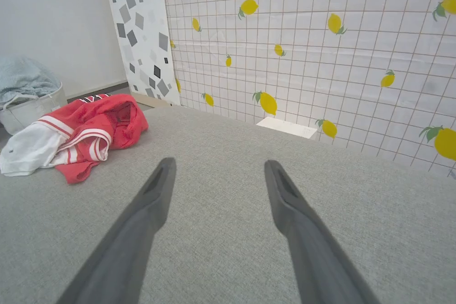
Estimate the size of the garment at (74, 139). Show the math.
Real size ≈ 20.2 cm
Edges: (22, 175), (134, 100)
Size in pixels = √((134 - 22)² + (175 - 100)²) = 135 px
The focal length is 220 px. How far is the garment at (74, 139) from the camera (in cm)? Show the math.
Depth = focal length × real size / size in pixels = 220 × 20.2 / 135 = 32.9 cm
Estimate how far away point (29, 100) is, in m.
1.065
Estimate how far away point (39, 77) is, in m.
1.128
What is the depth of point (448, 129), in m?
0.546
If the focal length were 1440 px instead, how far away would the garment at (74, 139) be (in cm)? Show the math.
Depth = focal length × real size / size in pixels = 1440 × 20.2 / 135 = 215.5 cm
